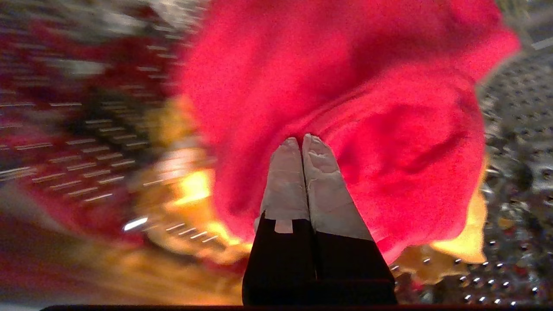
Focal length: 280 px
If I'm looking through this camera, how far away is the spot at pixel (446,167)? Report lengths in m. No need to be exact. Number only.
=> 0.13
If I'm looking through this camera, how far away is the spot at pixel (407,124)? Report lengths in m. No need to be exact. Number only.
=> 0.13
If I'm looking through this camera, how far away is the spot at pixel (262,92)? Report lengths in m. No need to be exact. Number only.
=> 0.15
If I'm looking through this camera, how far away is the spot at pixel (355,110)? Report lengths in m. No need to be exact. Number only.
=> 0.13
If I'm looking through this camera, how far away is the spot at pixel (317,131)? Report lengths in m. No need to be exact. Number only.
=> 0.13
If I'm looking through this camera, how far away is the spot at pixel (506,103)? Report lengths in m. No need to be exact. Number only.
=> 0.31
